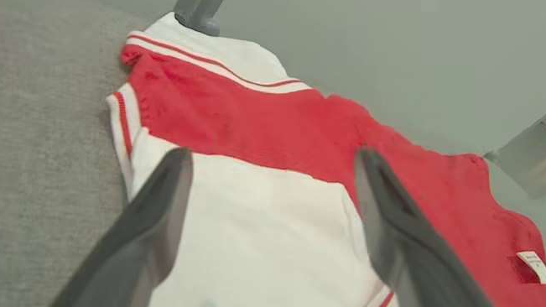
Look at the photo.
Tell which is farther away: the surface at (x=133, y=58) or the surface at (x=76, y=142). the surface at (x=133, y=58)
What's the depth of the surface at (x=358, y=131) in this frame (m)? 0.332 m
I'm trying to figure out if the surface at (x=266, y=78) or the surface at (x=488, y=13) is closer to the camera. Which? the surface at (x=266, y=78)
